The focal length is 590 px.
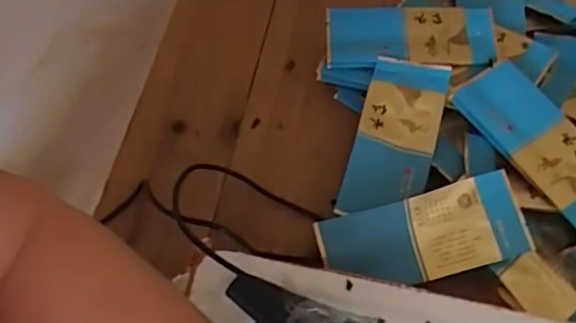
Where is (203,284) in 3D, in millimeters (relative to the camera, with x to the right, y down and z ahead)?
(-49, 71, 344)

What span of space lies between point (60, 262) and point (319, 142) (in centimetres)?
20.8

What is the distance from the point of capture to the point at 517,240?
14.79 inches

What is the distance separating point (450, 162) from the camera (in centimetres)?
42.3

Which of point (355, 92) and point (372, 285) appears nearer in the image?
point (372, 285)

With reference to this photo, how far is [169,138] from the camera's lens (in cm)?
45.1

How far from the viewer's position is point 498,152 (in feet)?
1.333

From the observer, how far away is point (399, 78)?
43.8 cm

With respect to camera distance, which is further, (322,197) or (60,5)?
(60,5)

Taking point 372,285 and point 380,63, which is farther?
point 380,63

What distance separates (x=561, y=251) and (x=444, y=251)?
3.24 inches

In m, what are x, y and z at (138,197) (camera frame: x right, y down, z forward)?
(-0.101, 0.025, 0.403)

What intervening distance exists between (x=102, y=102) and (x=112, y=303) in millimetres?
1061

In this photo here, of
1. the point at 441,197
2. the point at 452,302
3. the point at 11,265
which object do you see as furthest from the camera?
the point at 441,197

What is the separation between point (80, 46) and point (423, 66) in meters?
0.988

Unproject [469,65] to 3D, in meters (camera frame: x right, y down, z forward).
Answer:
(0.138, -0.073, 0.449)

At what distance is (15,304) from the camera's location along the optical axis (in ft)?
0.973

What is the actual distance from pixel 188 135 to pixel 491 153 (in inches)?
8.55

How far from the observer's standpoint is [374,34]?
0.462 meters

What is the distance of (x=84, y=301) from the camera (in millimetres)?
296

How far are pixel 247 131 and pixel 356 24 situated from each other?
0.121 m

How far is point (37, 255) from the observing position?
0.303m

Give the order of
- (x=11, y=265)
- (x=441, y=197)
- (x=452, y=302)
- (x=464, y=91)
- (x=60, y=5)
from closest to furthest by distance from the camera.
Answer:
(x=11, y=265) < (x=452, y=302) < (x=441, y=197) < (x=464, y=91) < (x=60, y=5)
